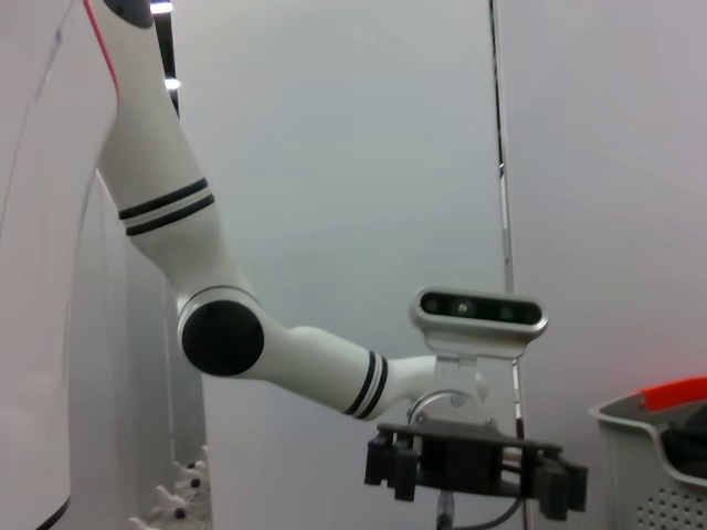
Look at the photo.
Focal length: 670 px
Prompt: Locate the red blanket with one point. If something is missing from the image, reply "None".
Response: None

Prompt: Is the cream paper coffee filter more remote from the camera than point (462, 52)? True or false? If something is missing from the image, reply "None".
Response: None

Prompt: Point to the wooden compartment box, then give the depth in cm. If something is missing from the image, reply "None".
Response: None

